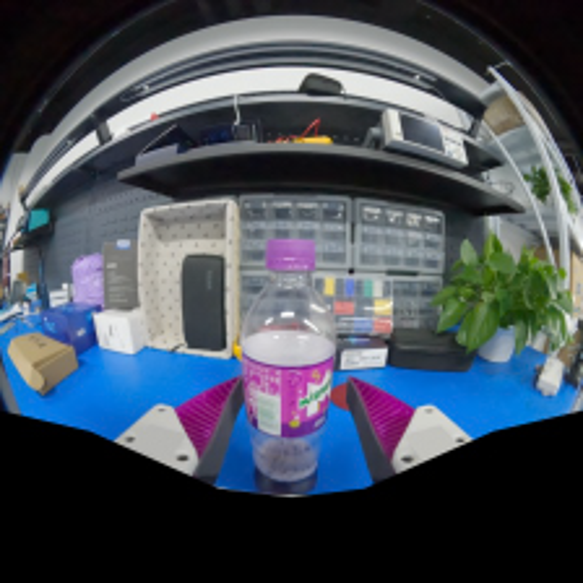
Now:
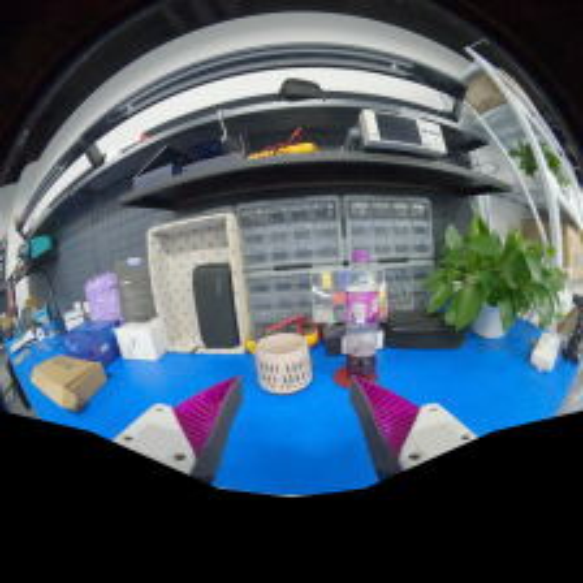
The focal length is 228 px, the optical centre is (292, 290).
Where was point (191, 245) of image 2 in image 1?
[185, 233]
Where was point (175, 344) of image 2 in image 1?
[155, 340]
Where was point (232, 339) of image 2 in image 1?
[218, 341]
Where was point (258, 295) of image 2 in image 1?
[253, 296]
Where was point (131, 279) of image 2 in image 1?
[118, 263]
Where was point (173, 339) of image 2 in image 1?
[153, 334]
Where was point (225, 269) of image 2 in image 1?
[218, 261]
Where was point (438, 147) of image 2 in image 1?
[459, 157]
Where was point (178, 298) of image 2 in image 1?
[164, 289]
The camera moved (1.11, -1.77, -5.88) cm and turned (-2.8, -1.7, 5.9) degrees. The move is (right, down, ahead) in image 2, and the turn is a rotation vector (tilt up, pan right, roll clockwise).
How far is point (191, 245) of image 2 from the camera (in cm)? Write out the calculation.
Same point in image 1: (185, 233)
Lens distortion: too large to triangulate
Depth by eye: about 58.5 cm
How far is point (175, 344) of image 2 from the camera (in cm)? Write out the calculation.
Same point in image 1: (155, 340)
Lens distortion: too large to triangulate
Depth by eye: about 59.1 cm
